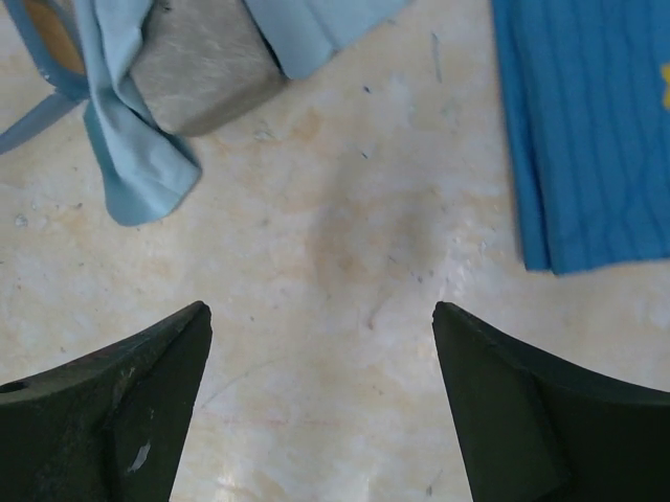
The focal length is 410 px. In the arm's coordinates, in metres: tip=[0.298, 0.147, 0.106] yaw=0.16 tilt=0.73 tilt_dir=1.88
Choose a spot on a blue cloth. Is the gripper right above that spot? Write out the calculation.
Blue cloth: at (582, 62)
Spot straight below the gripper: (347, 265)
Offset right in the image ≈ 0.110 m
Offset up in the image ≈ 0.104 m
Image right, in the arm's axes = (cos(yaw), sin(yaw)) = (cos(0.16), sin(0.16)) = (0.987, 0.159)
Image up, in the arm's axes = (-sin(yaw), cos(yaw)) = (-0.159, 0.987)
Move = offset right × image right + offset up × image up = 0.110 × (0.987, 0.159) + 0.104 × (-0.159, 0.987) = (0.092, 0.120) m
Target = tip + move = (0.298, 0.147) + (0.092, 0.120) = (0.390, 0.267) m
Length of the move = √(0.092² + 0.120²) = 0.151 m
Lined up (within 0.02 m)? 0.151 ≥ 0.02, so no
